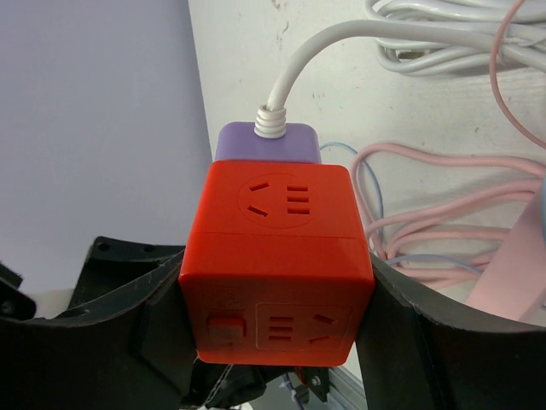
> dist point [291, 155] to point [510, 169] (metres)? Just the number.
0.167
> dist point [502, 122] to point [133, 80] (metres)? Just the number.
0.616
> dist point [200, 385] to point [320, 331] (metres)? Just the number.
0.148
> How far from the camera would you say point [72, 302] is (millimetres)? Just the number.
227
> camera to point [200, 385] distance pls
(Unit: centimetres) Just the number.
22.4
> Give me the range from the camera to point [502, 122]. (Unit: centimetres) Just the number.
21.6
